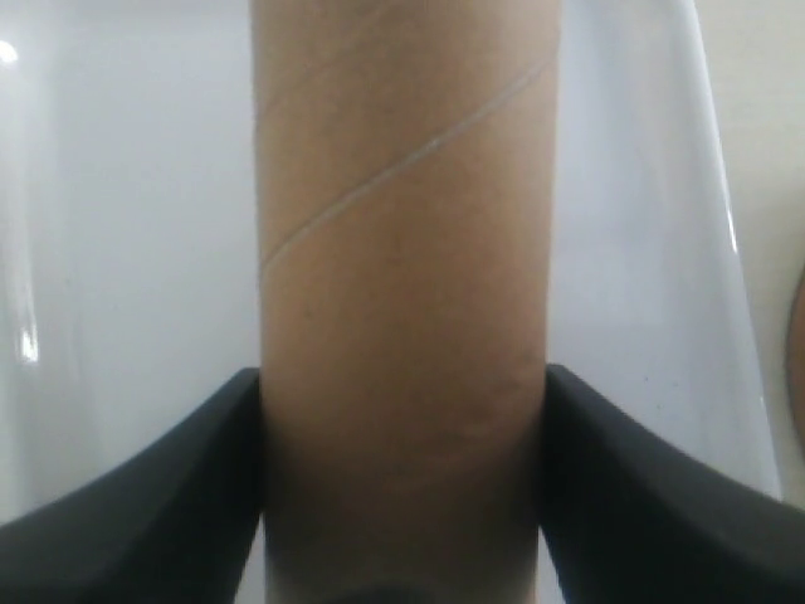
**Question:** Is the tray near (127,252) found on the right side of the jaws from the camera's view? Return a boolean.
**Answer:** false

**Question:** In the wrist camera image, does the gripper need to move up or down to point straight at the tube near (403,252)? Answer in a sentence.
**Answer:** In the wrist camera image, pointing straight at the tube near (403,252) requires the gripper to move up.

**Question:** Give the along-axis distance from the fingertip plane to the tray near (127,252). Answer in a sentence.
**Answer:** Along where the gripper points, the separation between its tips and the tray near (127,252) is 5.0 centimeters.

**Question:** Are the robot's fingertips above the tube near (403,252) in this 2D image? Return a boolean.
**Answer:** False.

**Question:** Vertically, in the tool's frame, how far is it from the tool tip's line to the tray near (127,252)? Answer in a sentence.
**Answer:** The up/down move of the end effector in its own frame that lines it up with the tray near (127,252) is 2.1 centimeters up.

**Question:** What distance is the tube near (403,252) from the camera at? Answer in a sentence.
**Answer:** The z-distance from the camera to the tube near (403,252) is 8.6 centimeters.

